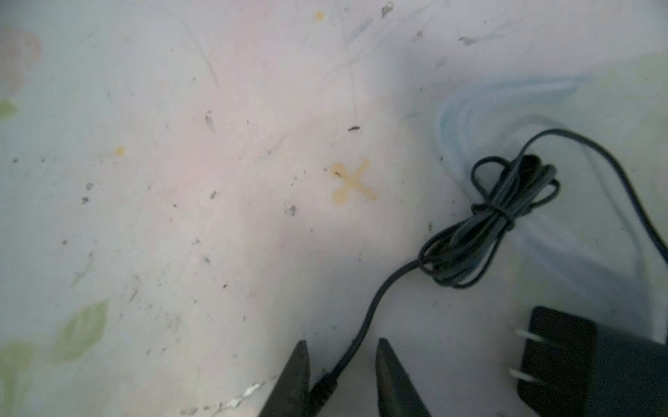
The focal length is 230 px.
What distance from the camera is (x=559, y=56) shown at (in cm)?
11.7

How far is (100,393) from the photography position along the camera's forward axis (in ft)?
0.332

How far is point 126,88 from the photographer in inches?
4.76

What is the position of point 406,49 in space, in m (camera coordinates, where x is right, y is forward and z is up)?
(0.034, 0.119, 0.080)

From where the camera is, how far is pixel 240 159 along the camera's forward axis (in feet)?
0.373

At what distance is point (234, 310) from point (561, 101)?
17.9cm

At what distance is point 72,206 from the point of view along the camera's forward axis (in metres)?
0.113

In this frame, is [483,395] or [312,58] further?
[312,58]

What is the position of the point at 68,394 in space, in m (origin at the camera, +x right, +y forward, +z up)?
(-0.118, 0.102, -0.071)

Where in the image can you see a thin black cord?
(370, 316)

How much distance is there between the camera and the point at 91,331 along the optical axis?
0.105m

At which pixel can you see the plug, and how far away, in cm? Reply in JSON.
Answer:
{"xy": [325, 388], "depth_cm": 9.6}

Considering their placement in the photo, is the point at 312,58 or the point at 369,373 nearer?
the point at 369,373

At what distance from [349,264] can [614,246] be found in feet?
0.385

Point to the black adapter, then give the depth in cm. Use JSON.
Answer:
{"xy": [593, 364], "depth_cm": 7.7}

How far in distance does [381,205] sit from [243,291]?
72 mm

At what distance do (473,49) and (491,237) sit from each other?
0.091 meters

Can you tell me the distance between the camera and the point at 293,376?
74mm

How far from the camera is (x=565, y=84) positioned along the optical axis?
11.4cm
